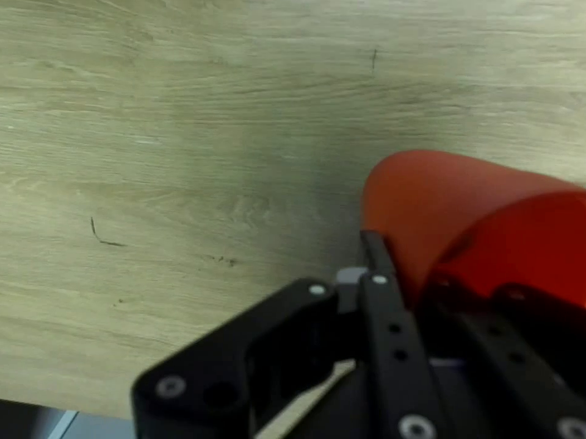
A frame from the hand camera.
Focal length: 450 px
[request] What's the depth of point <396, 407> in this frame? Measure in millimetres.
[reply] approximately 73 millimetres
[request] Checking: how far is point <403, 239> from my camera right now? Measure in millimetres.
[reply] approximately 151 millimetres
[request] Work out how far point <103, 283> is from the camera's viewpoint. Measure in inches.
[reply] approximately 17.8 inches
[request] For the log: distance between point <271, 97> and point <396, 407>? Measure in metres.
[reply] approximately 0.297 metres
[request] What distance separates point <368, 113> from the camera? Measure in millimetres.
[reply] approximately 336 millimetres
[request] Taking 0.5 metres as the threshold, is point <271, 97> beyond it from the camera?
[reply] nope
